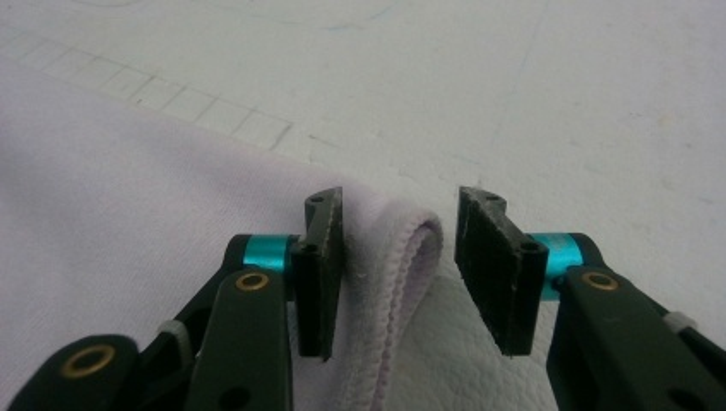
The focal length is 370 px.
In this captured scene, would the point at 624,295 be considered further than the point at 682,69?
No

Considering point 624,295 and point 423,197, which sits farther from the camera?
point 423,197

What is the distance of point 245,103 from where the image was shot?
0.519 ft

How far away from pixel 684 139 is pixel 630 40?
0.192 feet

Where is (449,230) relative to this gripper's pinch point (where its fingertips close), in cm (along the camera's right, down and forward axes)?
(1.9, -0.1, 0.7)

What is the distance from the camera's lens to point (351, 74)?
0.163 m

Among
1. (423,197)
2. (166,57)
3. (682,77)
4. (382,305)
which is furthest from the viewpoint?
(166,57)

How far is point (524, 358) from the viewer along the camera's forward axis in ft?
0.324

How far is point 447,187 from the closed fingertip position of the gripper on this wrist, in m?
0.031

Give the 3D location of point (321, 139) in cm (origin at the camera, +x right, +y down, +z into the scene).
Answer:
(-1.6, -2.6, 14.5)

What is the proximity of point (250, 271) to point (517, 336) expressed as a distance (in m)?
0.054

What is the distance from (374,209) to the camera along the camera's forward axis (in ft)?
0.319

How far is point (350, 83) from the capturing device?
161 millimetres

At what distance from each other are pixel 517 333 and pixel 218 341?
0.181 feet

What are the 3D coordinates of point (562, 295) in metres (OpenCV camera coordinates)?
(0.037, 0.016, 0.068)

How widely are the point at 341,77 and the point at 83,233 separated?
4.39 inches

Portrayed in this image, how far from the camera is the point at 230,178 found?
4.42 inches

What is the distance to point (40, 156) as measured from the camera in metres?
0.129

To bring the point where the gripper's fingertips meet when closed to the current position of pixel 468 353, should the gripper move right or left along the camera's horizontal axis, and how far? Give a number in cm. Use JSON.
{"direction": "right", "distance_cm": 2.0}

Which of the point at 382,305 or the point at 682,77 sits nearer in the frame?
the point at 382,305

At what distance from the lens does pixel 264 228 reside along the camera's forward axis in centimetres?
10.2

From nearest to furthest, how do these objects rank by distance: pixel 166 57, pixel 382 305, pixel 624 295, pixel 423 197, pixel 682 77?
pixel 624 295 → pixel 382 305 → pixel 423 197 → pixel 682 77 → pixel 166 57

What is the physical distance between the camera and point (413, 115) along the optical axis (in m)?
0.148

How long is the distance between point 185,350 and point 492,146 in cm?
11.8

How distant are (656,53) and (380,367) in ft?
0.578

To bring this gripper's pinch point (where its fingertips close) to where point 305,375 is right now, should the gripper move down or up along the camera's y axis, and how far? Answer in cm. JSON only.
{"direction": "down", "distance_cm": 3.0}

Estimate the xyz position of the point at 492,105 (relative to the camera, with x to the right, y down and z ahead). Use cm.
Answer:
(5.2, -4.0, 14.8)
